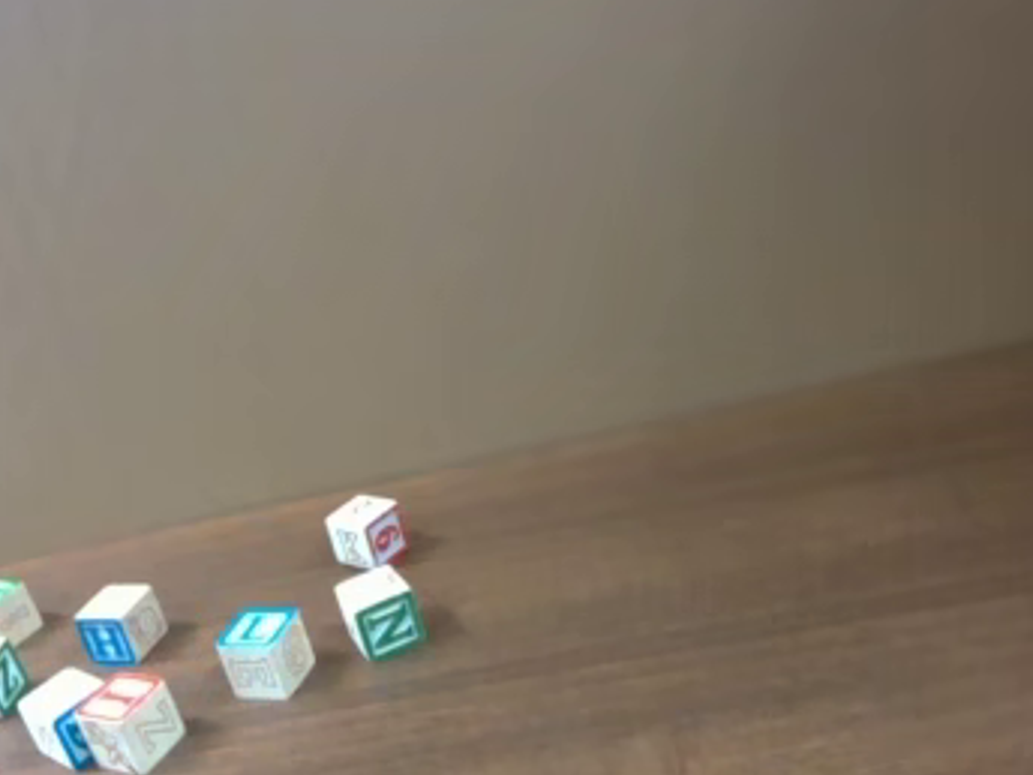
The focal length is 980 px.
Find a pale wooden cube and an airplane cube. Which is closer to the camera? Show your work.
Pale wooden cube: at (133, 722), depth ≈ 41.1 cm
Airplane cube: at (118, 620), depth ≈ 48.8 cm
Compare the depths: 41.1 < 48.8
Closer to the camera: pale wooden cube
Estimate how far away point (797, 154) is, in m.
0.576
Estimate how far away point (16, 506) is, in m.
0.651
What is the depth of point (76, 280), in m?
0.591
